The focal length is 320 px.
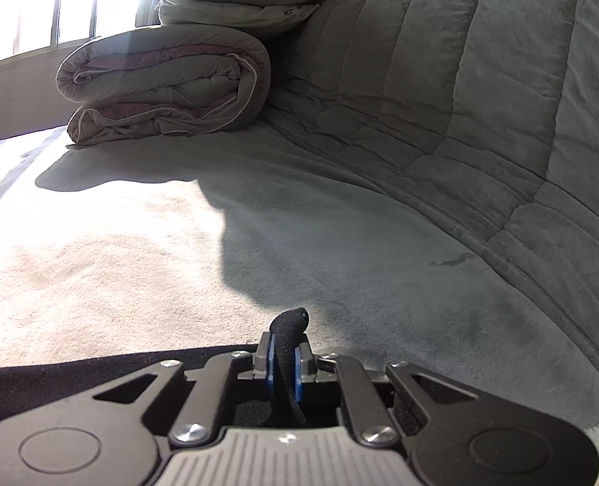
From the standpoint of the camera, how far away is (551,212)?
209 millimetres

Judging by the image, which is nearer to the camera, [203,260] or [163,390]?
[163,390]

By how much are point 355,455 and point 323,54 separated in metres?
0.719

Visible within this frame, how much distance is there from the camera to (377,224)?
27.5 centimetres

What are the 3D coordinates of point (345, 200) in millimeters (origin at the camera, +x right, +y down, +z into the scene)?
(46, -43, 319)

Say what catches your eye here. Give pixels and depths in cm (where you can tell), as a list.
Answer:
- black garment (289, 326)
- grey quilted headboard (477, 104): 29.2 cm
- window (48, 14)

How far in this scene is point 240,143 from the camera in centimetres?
55.9

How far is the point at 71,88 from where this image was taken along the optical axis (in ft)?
1.785

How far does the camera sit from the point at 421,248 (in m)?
0.240

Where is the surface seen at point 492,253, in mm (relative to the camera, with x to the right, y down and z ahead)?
(153, 6, 224)

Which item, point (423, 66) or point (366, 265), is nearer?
point (366, 265)

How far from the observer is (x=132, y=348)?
151 millimetres

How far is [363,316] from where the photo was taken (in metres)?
0.182

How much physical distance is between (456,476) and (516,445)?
0.016 metres

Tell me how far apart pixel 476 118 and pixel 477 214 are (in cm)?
12.7

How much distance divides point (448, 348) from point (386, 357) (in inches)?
1.52

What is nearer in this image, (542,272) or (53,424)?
(53,424)

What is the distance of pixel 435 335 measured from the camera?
0.553 ft
